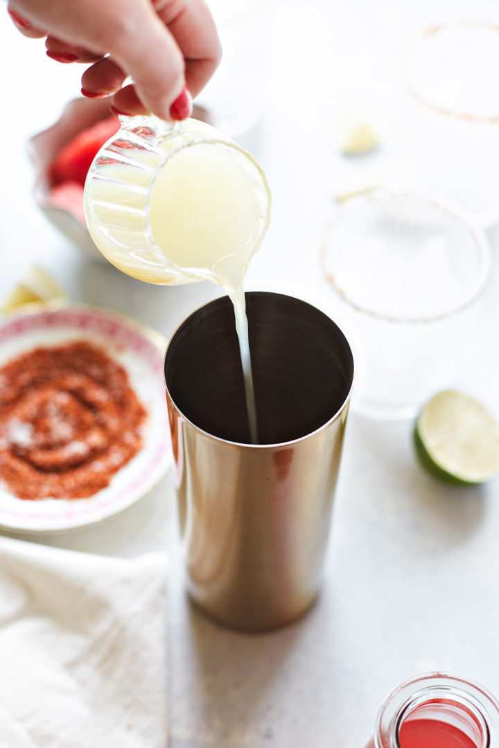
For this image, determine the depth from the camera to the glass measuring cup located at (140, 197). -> 17.9 in.
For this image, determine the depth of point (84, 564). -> 21.9 in.
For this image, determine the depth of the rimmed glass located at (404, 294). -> 26.4 in.
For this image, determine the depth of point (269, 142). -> 31.3 in.
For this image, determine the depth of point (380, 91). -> 32.9 in.
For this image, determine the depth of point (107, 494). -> 23.6 in.
